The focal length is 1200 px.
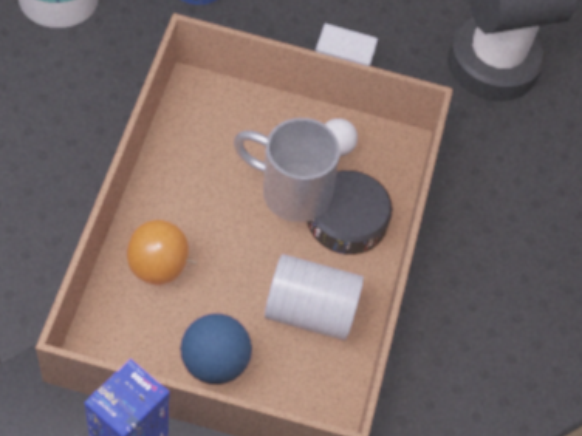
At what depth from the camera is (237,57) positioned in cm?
128.6

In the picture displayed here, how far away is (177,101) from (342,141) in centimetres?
18.7

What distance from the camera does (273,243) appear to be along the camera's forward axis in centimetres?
121.5

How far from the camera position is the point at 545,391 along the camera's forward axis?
1.16 meters

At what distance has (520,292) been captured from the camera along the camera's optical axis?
1.22 m

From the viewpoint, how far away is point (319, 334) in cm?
116.8

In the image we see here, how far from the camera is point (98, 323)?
115.1 centimetres

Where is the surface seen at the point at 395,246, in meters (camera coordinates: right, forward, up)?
(0.106, 1.227, -0.029)

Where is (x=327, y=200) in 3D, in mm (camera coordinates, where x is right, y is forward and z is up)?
(36, 1180, 17)

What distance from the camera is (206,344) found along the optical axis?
1.08 meters

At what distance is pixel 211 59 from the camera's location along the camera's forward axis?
130.0 centimetres

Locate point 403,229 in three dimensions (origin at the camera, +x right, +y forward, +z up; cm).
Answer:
(11.5, 123.8, -1.2)

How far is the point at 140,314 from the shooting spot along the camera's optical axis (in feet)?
3.81
